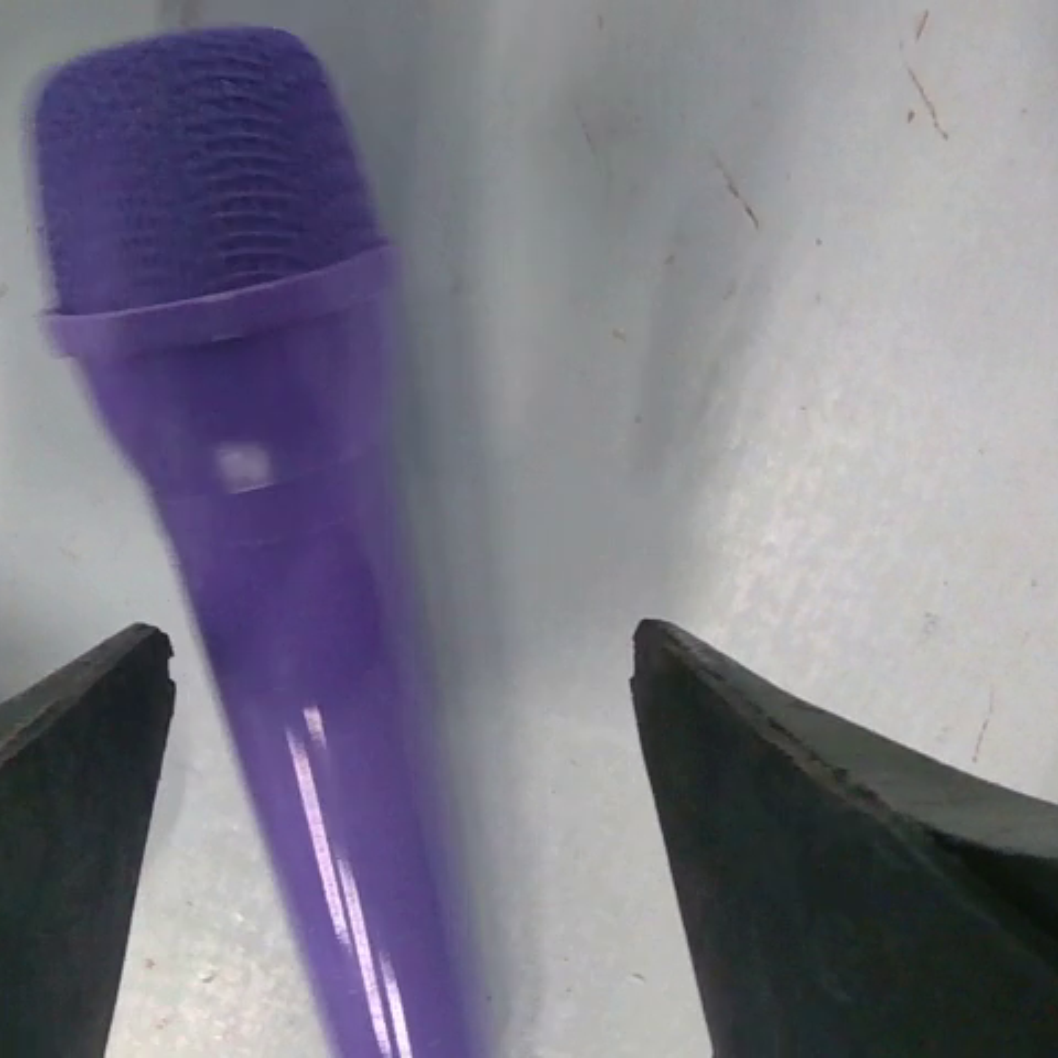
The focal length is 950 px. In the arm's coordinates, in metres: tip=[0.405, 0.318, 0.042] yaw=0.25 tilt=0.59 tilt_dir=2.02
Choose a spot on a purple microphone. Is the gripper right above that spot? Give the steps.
Purple microphone: at (223, 263)
Going straight down, the gripper lands at: (401, 641)
Error right in the picture ≈ -0.018 m
Error up in the picture ≈ 0.057 m
Picture right, in the arm's axes = (cos(yaw), sin(yaw)) = (cos(0.25), sin(0.25)) = (0.969, 0.247)
Picture up, in the arm's axes = (-sin(yaw), cos(yaw)) = (-0.247, 0.969)
Move = error right · picture right + error up · picture up = -0.018 · (0.969, 0.247) + 0.057 · (-0.247, 0.969) = (-0.032, 0.051) m
Goal = tip + move = (0.405, 0.318) + (-0.032, 0.051) = (0.373, 0.369) m
Length of the move = √((-0.032)² + 0.051²) = 0.060 m
Lined up (within 0.02 m)? 0.060 ≥ 0.02, so no
